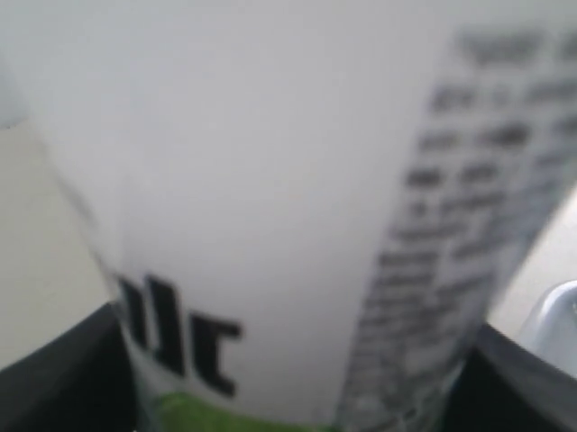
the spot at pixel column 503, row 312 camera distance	0.170 m.
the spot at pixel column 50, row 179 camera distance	0.240 m.
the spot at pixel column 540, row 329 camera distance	0.164 m.
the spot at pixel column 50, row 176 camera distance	0.241 m.
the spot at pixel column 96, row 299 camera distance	0.174 m.
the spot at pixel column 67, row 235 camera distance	0.203 m.
